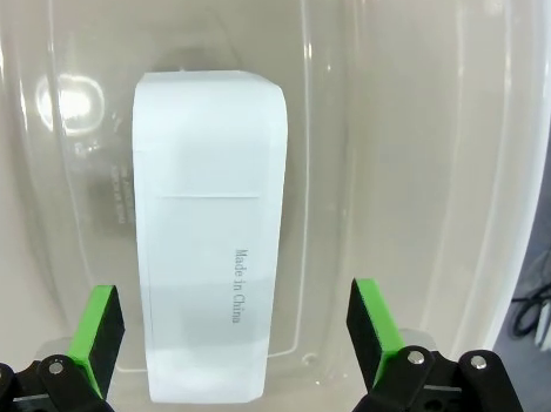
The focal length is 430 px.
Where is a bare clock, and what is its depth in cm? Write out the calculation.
Location: (208, 234)
Opposite edges: (136, 237), (279, 237)
Apparent span = 279 − 136 = 143 px
Real span ≈ 4.5 cm
Distance from the camera = focal length × real span ÷ apparent span = 430 × 4.5 ÷ 143 = 13.5 cm
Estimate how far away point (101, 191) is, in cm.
19.9
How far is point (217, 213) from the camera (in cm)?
13.0
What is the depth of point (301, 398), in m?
0.25
